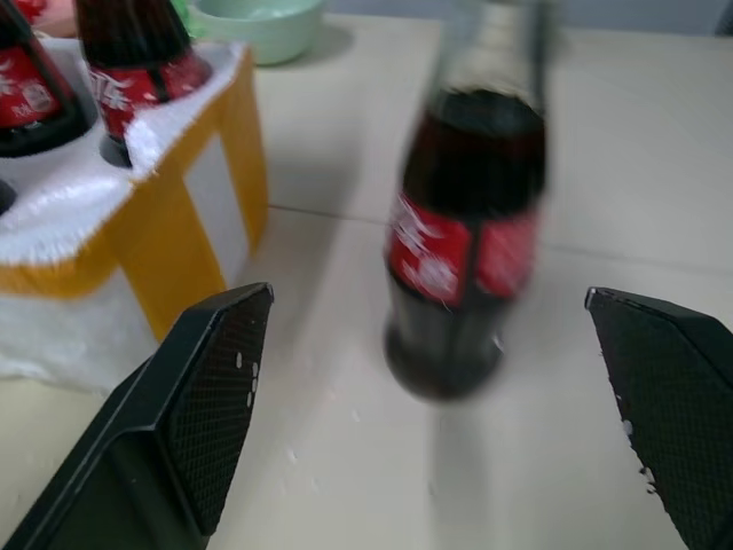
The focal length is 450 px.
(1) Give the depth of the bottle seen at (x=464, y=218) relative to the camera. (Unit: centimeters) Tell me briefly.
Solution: The range from the camera to the bottle seen at (x=464, y=218) is 14.4 centimeters.
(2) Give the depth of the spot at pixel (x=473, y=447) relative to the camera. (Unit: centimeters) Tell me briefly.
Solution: The range from the camera to the spot at pixel (x=473, y=447) is 20.4 centimeters.
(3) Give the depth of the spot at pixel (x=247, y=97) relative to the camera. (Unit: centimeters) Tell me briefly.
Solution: The range from the camera to the spot at pixel (x=247, y=97) is 24.4 centimeters.
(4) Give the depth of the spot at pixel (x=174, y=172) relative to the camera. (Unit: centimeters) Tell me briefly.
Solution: The range from the camera to the spot at pixel (x=174, y=172) is 18.5 centimeters.
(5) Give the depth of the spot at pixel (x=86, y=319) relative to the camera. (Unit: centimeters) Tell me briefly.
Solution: The range from the camera to the spot at pixel (x=86, y=319) is 15.6 centimeters.
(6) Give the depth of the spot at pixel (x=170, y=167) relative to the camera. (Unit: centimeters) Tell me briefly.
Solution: The range from the camera to the spot at pixel (x=170, y=167) is 18.2 centimeters.
